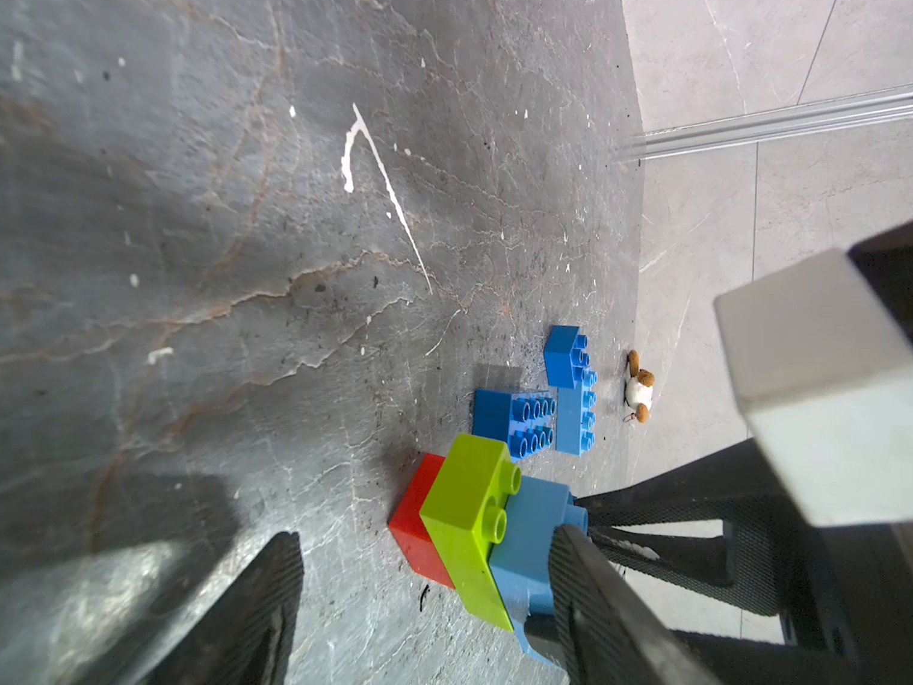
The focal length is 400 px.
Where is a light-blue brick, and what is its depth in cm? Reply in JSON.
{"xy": [528, 546], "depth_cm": 12.7}
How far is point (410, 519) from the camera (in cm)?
14.6
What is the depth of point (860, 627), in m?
0.085
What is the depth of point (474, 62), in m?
0.186
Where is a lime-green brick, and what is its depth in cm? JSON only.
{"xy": [464, 519], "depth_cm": 12.4}
